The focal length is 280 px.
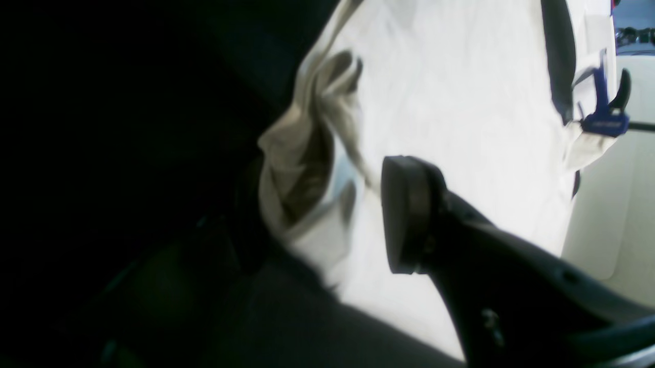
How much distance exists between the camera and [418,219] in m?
0.081

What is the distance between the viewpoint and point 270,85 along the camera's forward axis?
11.1 cm

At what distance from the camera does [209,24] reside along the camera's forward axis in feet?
0.309

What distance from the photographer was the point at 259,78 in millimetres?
107

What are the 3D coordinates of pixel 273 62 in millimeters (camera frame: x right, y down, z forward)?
(-24, -49, 110)

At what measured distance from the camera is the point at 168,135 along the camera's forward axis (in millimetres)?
92

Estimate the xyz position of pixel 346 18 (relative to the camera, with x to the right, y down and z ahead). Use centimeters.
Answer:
(0.6, -7.8, 12.8)

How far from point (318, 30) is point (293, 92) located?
0.034 metres

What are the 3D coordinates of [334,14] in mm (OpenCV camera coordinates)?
(1, -78, 125)

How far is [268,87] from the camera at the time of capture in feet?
0.361

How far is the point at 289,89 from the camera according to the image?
112mm

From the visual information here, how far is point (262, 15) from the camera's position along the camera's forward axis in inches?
4.11

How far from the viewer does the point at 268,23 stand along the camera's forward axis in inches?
4.19
